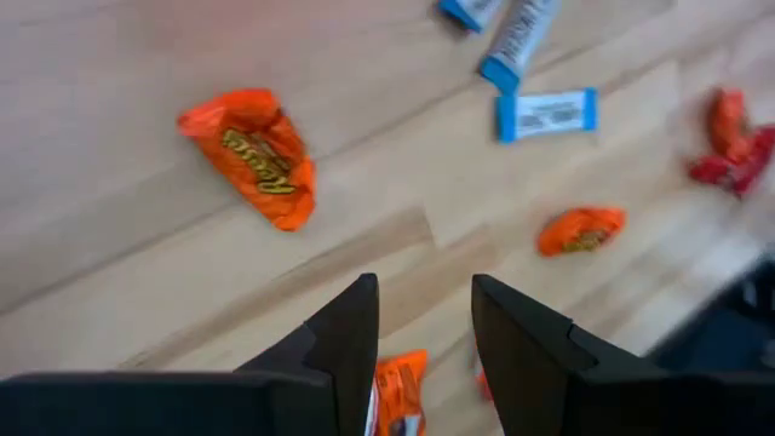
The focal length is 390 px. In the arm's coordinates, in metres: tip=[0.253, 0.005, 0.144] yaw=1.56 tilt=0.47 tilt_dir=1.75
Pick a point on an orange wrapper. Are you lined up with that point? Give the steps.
Orange wrapper: at (240, 128)
Where the gripper would land: (306, 202)
Offset right in the image ≈ -0.031 m
Offset up in the image ≈ 0.042 m
Image right, in the arm's axes = (cos(yaw), sin(yaw)) = (cos(1.56), sin(1.56)) = (0.011, 1.000)
Image up, in the arm's axes = (-sin(yaw), cos(yaw)) = (-1.000, 0.011)
Move = offset right * image right + offset up * image up = -0.031 * (0.011, 1.000) + 0.042 * (-1.000, 0.011) = (-0.042, -0.031) m
Target = tip + move = (0.253, 0.005) + (-0.042, -0.031) = (0.211, -0.026) m
Length of the move = sqrt((-0.042)^2 + (-0.031)^2) = 0.052 m
Lined up (within 0.02 m)? 0.052 >= 0.02, so no
